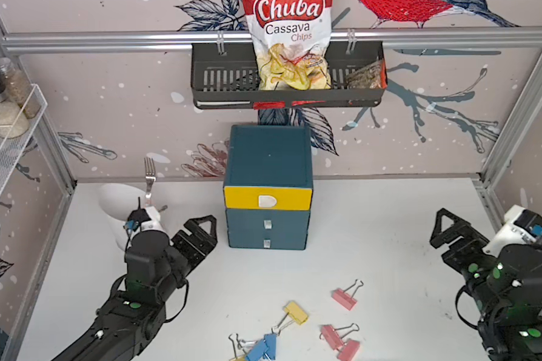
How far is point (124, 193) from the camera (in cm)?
104.2
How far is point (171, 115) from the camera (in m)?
1.135
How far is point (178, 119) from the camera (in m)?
1.137
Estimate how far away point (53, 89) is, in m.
1.069
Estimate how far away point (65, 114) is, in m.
1.114
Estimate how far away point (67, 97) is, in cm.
108.9
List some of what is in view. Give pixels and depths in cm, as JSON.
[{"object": "blue binder clip", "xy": [260, 347], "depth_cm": 90.5}, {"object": "teal lower drawer", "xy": [250, 228], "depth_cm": 98.5}, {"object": "yellow top drawer", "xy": [233, 197], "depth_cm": 93.2}, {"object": "brown spice jar", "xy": [17, 86], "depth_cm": 86.1}, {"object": "teal drawer cabinet", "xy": [268, 191], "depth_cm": 94.0}]
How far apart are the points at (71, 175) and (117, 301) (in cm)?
71.9
